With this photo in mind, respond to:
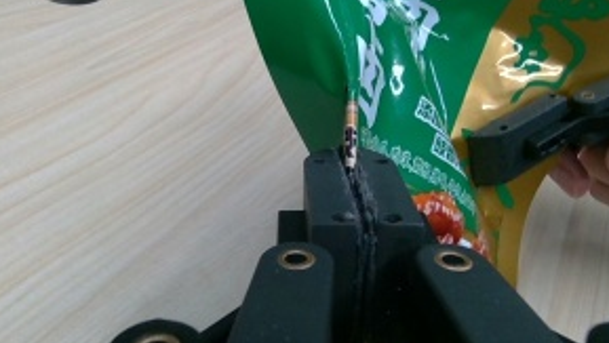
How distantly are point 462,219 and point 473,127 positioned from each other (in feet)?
0.200

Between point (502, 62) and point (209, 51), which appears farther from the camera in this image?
point (209, 51)

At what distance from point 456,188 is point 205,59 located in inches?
10.10

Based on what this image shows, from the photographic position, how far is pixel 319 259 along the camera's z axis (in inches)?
2.74

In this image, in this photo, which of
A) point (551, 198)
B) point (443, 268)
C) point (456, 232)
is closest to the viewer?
point (443, 268)

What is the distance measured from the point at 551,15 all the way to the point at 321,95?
111mm

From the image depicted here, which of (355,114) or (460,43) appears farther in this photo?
(460,43)

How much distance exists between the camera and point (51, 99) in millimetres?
280

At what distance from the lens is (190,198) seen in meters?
0.250

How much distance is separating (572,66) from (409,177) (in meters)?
0.108

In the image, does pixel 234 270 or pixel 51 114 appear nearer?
pixel 234 270

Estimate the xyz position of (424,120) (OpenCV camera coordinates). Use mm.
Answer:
(34, -14, 129)

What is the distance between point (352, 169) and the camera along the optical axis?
99mm

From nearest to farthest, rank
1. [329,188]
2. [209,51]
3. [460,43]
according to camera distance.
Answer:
1. [329,188]
2. [460,43]
3. [209,51]

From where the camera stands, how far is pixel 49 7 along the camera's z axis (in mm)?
346

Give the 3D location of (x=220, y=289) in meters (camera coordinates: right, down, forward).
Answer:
(-0.040, 0.056, 0.218)

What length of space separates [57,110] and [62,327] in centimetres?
14.0

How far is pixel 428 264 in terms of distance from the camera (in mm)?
71

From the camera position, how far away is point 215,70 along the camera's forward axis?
0.334 meters

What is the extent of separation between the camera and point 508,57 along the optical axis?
17.8 cm

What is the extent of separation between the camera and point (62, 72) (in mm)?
299

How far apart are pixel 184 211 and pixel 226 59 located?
14.8 centimetres

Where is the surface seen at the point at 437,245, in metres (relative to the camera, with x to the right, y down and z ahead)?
(0.022, 0.012, 0.075)
